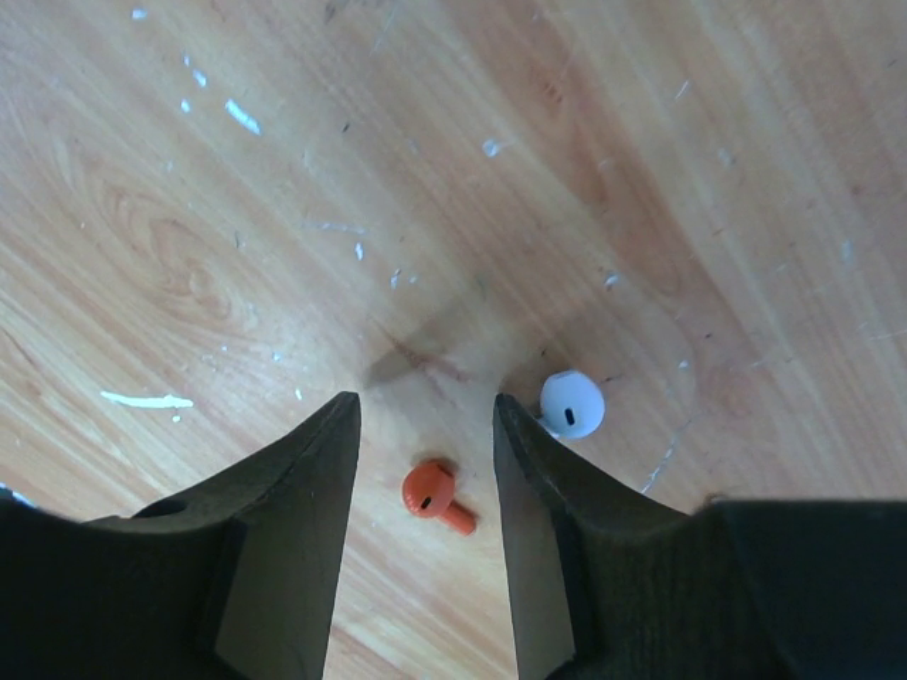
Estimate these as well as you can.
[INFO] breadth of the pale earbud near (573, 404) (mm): 16
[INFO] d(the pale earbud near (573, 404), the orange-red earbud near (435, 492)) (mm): 53
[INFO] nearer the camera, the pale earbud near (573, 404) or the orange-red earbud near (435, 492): pale earbud
